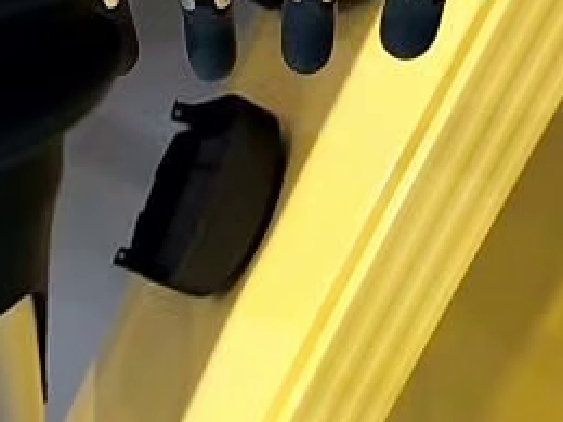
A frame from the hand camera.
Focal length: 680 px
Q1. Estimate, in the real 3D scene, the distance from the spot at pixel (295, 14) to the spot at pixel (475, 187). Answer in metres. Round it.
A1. 0.11 metres

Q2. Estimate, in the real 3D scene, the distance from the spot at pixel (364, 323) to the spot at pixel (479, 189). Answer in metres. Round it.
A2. 0.06 metres

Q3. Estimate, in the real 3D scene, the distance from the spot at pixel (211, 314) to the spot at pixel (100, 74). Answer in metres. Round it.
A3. 0.32 metres

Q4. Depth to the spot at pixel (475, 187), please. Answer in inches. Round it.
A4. 9 inches

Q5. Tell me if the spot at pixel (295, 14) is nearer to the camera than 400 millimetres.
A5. yes

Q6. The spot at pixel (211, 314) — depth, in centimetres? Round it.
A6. 38 centimetres

